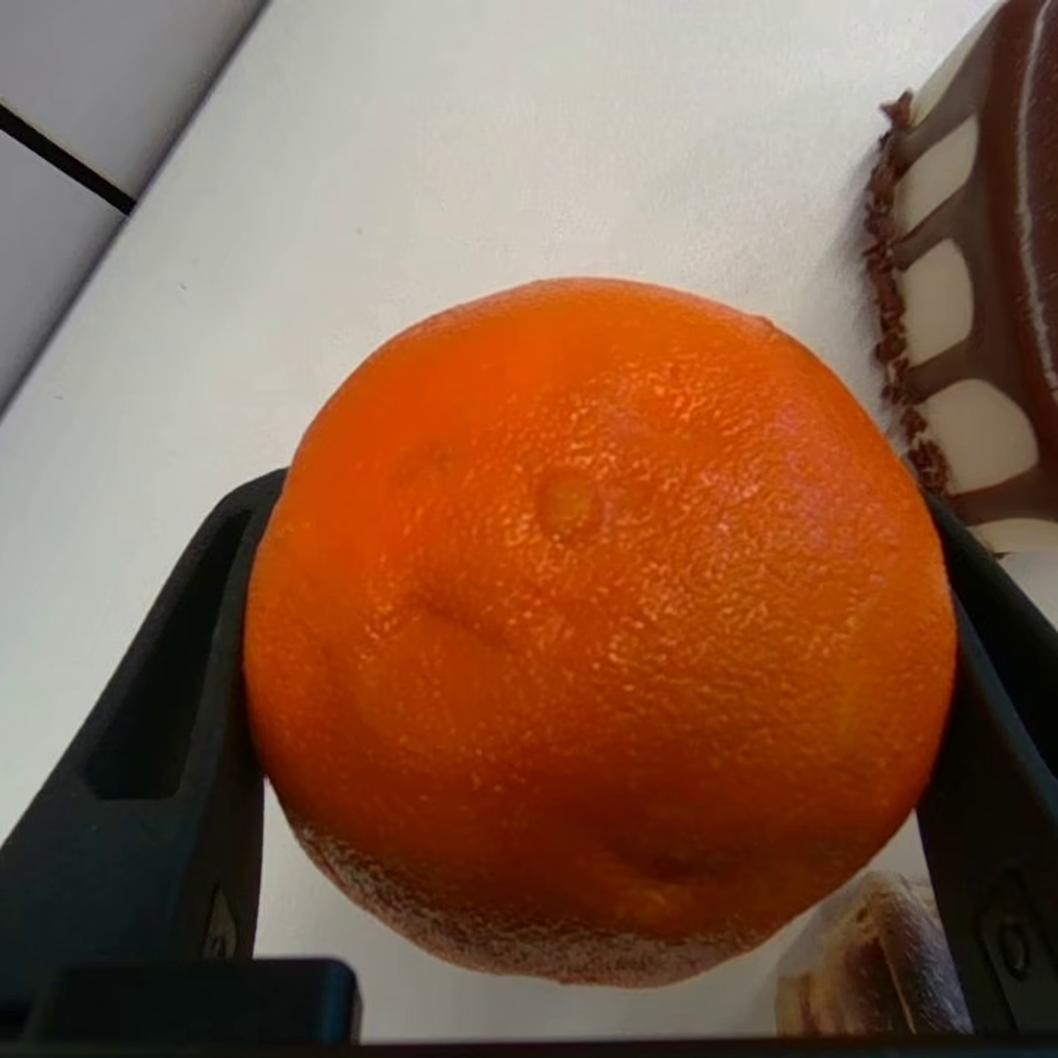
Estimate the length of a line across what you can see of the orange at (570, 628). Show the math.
Real span ≈ 6.4 cm
Edge pixels: (251, 587), (953, 678)
Apparent span = √((953 - 251)² + (678 - 587)²) = 708 px
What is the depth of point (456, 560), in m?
0.07
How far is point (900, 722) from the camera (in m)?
0.08
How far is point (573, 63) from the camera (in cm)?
17.2
